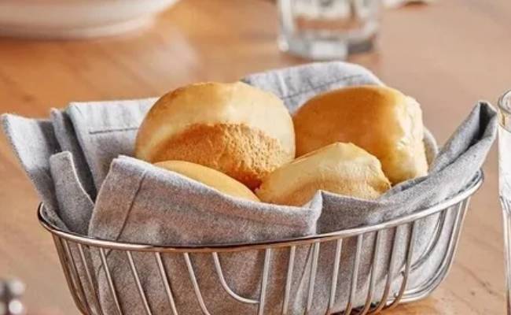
farther of the basket rim and the glass base @ column 325, row 47: The glass base
longest extent of the glass base @ column 325, row 47: 70 mm
the dinner roll @ column 220, row 131 longest dimension: 73 mm
the basket rim major axis length: 195 mm
real distance the basket rim @ column 263, row 245 to the glass base @ column 325, row 47: 624 mm
